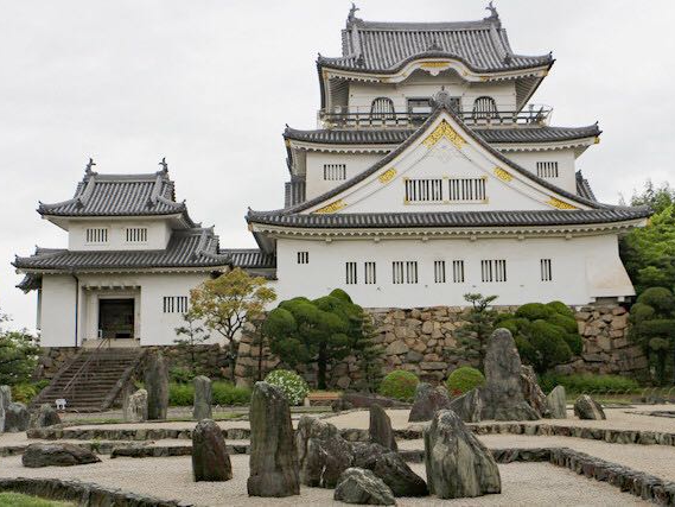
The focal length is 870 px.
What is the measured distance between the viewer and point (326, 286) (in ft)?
125

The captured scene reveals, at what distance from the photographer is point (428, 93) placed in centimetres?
4592

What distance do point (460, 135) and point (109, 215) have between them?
16.3 metres

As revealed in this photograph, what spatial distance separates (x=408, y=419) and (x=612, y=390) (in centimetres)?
1498

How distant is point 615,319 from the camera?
3736 centimetres

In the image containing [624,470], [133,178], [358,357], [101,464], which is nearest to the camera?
[624,470]

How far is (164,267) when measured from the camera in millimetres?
38497

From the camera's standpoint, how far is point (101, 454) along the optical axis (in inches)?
700

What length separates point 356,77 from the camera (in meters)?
45.1

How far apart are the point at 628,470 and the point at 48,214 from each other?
33156 millimetres

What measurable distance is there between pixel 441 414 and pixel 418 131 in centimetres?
2865

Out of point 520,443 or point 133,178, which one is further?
point 133,178

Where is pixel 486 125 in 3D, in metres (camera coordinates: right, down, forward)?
(7.60, -6.51, 44.16)

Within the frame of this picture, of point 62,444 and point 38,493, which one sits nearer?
point 38,493

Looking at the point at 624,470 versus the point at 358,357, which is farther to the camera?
the point at 358,357

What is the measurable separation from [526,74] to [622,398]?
63.3 feet

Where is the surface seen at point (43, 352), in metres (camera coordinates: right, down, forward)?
(-12.97, 4.34, 38.53)

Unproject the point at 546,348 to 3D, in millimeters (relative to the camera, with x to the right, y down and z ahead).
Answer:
(7929, 3604, 32973)

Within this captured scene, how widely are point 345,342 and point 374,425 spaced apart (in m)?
19.6

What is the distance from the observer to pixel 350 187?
127 ft

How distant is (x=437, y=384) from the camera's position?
36142 mm

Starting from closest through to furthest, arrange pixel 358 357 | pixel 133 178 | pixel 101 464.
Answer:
1. pixel 101 464
2. pixel 358 357
3. pixel 133 178

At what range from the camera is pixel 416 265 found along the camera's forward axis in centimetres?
3831
